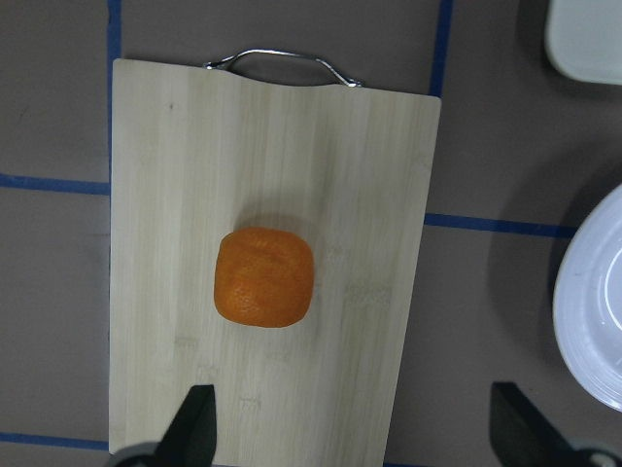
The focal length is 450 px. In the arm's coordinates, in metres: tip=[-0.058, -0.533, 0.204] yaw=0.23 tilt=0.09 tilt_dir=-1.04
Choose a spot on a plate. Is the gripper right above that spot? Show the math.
Plate: at (588, 287)
Going straight down, the gripper lands at: (323, 255)
Gap right in the picture ~ 0.209 m
Gap up in the picture ~ -0.028 m
Picture right, in the arm's axes = (cos(yaw), sin(yaw)) = (cos(0.23), sin(0.23)) = (0.974, 0.228)
Picture up, in the arm's axes = (-sin(yaw), cos(yaw)) = (-0.228, 0.974)
Move = gap right * picture right + gap up * picture up = 0.209 * (0.974, 0.228) + (-0.028) * (-0.228, 0.974) = (0.210, 0.020) m
New position = tip + move = (-0.058, -0.533) + (0.210, 0.020) = (0.152, -0.513) m
Length of the move = sqrt(0.210**2 + 0.020**2) = 0.211 m
Lined up (within 0.02 m)? 0.211 >= 0.02, so no
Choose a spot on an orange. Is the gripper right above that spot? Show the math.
Orange: at (264, 265)
Going straight down, the gripper lands at: (323, 255)
Gap right in the picture ~ -0.041 m
Gap up in the picture ~ 0.011 m, after correcting for the viewing angle (in raw pixels, the point is below the landing spot)
Picture right, in the arm's axes = (cos(yaw), sin(yaw)) = (cos(0.23), sin(0.23)) = (0.974, 0.228)
Picture up, in the arm's axes = (-sin(yaw), cos(yaw)) = (-0.228, 0.974)
Move = gap right * picture right + gap up * picture up = -0.041 * (0.974, 0.228) + 0.011 * (-0.228, 0.974) = (-0.042, 0.001) m
New position = tip + move = (-0.058, -0.533) + (-0.042, 0.001) = (-0.100, -0.532) m
Length of the move = sqrt((-0.042)**2 + 0.001**2) = 0.042 m
Lined up (within 0.02 m)? 0.042 >= 0.02, so no
